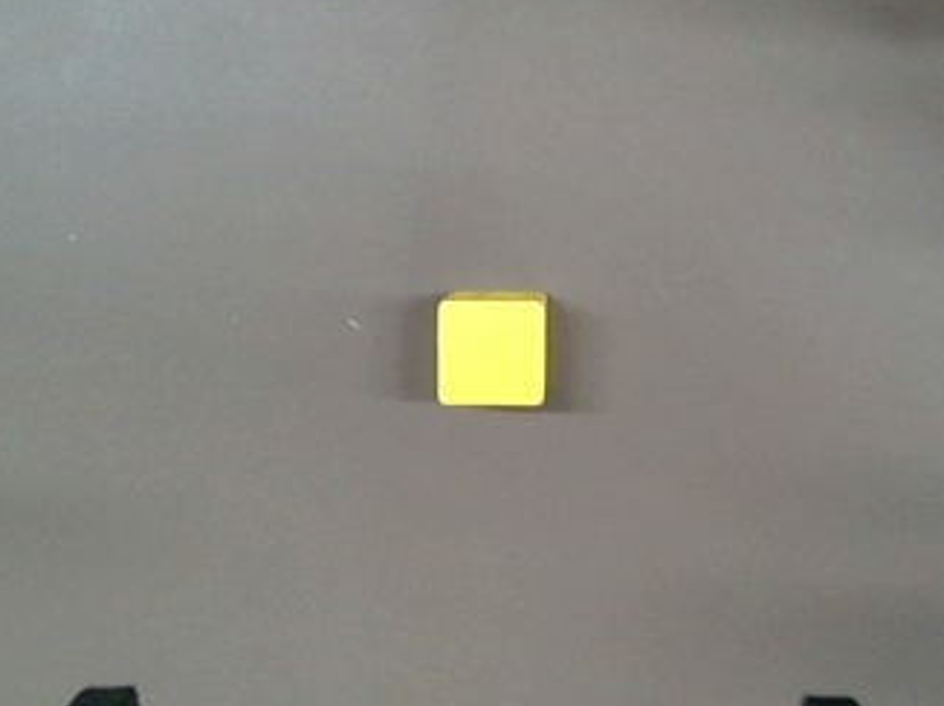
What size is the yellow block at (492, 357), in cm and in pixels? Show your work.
Actual size: about 5.3 cm
Endpoints: (492, 293), (492, 406)
Apparent size = 406 - 293 = 113 px
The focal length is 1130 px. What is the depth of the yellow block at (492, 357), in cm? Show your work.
Distance = focal length * actual size / apparent size = 1130 * 5.3 / 113 = 53.0 cm
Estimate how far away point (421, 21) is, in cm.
55.3
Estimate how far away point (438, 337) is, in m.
0.572
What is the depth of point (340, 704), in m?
0.597
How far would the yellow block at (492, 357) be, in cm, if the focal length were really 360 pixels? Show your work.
Distance = focal length * actual size / apparent size = 360 * 5.3 / 113 = 16.9 cm
